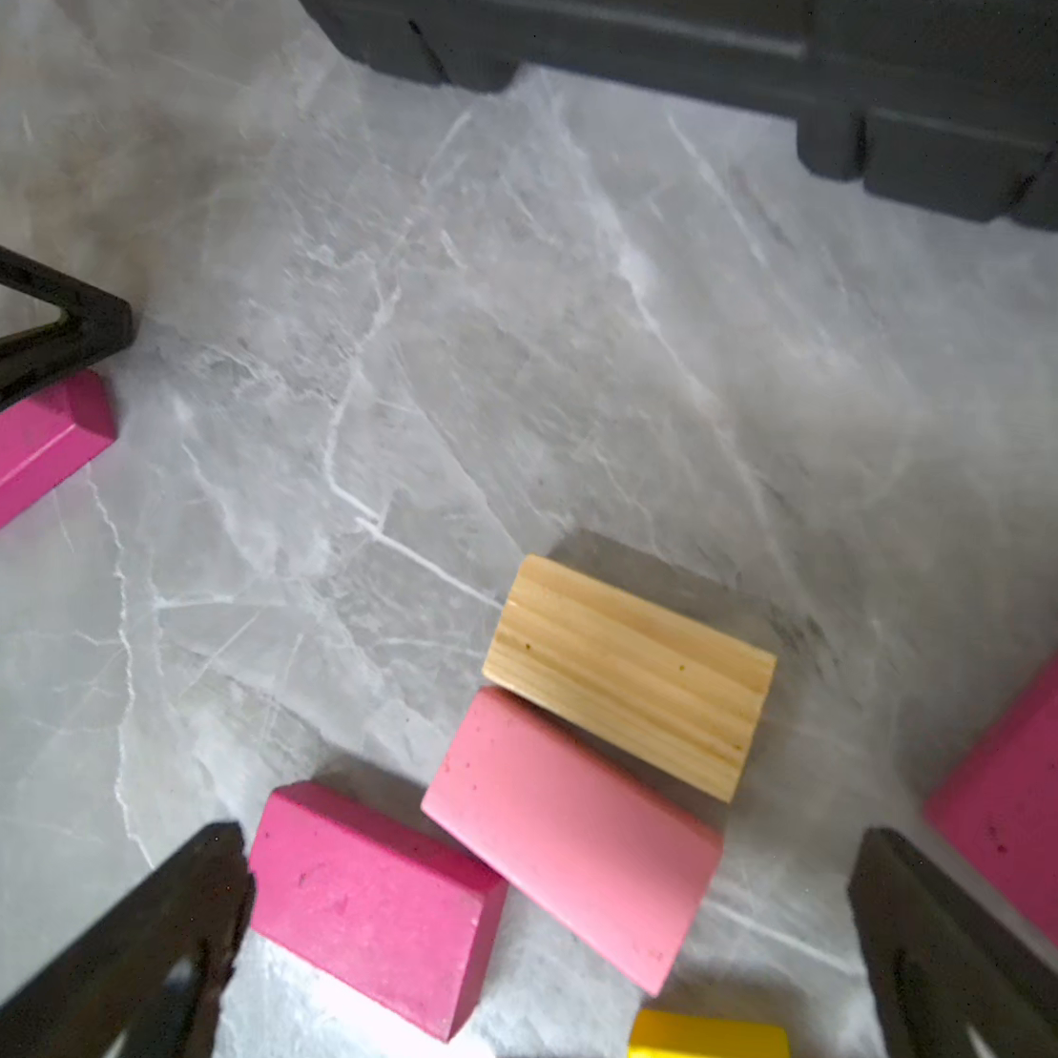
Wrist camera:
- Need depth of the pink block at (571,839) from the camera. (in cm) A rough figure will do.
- It's about 14 cm away.
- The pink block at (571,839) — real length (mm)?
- My estimate is 61 mm.
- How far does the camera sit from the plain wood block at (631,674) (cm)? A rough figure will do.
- Estimated at 14 cm.
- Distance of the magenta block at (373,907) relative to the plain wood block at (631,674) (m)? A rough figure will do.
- It comes to 0.08 m.
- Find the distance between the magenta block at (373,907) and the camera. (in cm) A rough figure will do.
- The depth is 15 cm.
